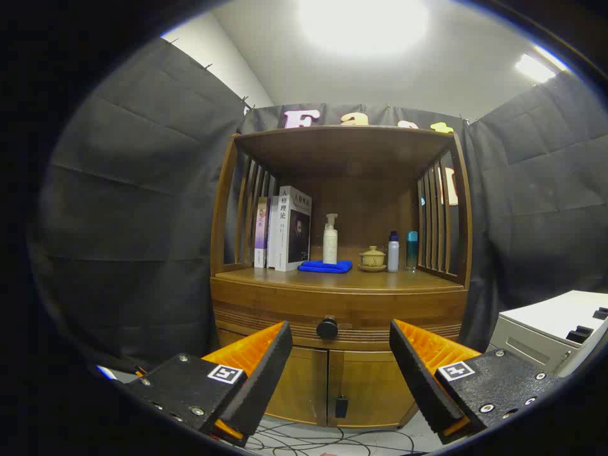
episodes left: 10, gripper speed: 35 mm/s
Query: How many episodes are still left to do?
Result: 10 episodes
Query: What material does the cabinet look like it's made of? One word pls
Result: Wood
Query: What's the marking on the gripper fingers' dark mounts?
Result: Each one has a square black-and-white fiducial-style tag.
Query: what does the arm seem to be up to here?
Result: Approaching the cabinet, gripper open; exact task unclear
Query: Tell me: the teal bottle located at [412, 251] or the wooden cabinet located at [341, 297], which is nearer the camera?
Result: wooden cabinet
